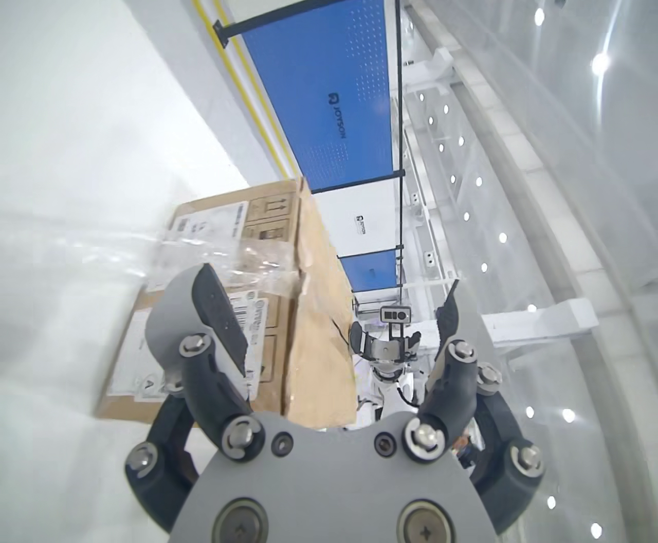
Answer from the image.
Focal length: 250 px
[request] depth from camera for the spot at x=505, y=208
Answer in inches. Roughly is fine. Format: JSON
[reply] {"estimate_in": 242}
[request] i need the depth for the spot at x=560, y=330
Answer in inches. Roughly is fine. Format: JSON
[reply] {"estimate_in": 179}
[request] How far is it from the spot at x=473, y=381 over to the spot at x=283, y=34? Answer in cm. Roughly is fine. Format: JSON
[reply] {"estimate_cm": 216}
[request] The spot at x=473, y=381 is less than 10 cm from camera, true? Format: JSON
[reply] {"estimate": true}
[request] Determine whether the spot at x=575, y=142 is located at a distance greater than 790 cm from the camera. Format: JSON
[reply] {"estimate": false}
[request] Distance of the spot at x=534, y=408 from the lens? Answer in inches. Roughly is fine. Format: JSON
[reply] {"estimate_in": 214}
